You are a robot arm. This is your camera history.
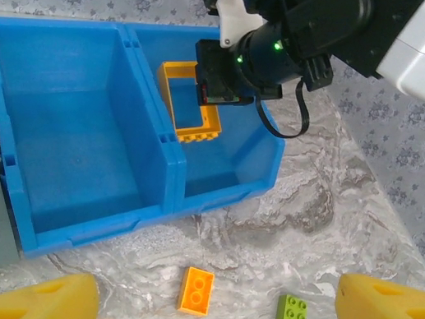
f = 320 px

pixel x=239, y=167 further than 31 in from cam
no
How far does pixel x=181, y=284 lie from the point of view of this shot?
15.1 in
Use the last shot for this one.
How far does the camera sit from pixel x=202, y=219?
17.2 in
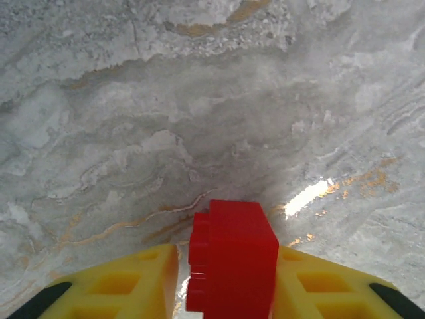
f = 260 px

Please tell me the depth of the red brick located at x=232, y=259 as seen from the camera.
2.7 in
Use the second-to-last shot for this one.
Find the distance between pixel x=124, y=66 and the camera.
15.6 in
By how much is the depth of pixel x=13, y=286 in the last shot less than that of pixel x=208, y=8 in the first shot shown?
10.4 in
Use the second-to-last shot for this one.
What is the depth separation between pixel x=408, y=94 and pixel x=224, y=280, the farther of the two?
8.0 in
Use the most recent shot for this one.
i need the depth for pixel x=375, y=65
3.7 in
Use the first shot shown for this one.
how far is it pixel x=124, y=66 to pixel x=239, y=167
8.4 in
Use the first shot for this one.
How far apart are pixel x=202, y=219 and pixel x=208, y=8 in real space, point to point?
10.3 in
